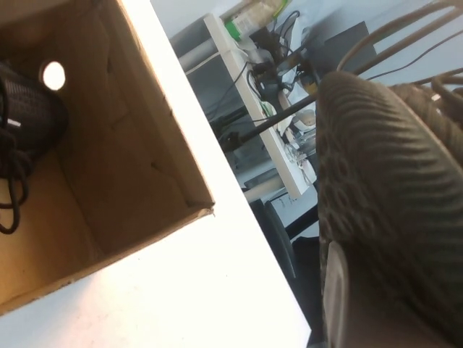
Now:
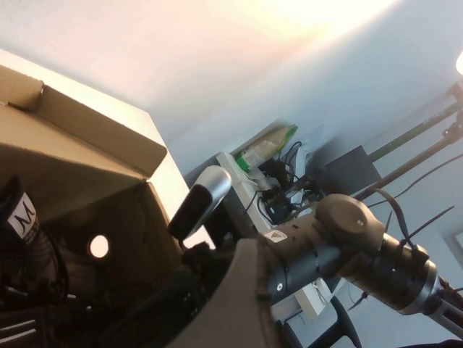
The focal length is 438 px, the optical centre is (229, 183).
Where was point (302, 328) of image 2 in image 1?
[281, 210]
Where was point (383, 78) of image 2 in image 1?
out of view
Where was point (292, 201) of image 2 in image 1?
[284, 80]
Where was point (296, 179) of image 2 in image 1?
[290, 53]
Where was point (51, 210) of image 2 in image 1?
out of view
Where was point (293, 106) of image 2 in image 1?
out of view
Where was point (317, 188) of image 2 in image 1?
[310, 69]
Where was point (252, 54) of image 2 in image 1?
out of view
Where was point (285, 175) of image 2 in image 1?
[279, 48]
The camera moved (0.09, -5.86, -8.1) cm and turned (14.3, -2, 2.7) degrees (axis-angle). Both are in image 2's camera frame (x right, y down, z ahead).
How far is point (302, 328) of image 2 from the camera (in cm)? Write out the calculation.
Match in image 1: (281, 210)
Lens distortion: small
With the camera's turn undone = (281, 210) rotated by (-14.3, 2, -2.7) degrees = (303, 321)
Disparity in y = 321 − 328 = -7 px, too small to triangulate
Estimated depth ≈ 217.6 cm
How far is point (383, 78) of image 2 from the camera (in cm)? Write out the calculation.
Match in image 1: out of view, so can't triangulate
Estimated depth ≈ 166.1 cm
